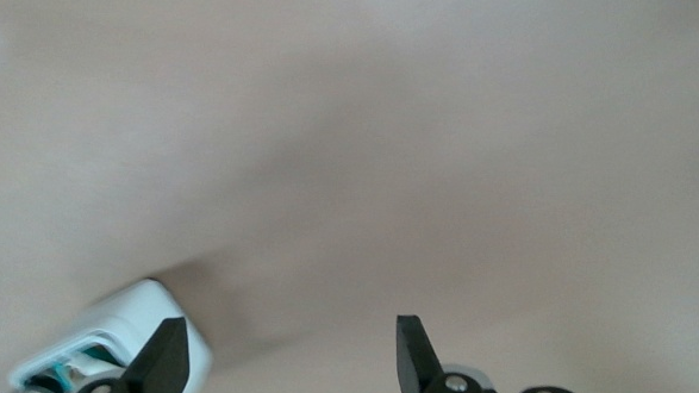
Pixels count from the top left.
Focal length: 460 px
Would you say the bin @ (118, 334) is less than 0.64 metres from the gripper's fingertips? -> Yep
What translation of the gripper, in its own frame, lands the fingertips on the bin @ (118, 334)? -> 0.201 metres left, then 0.156 metres down, then 0.305 metres forward
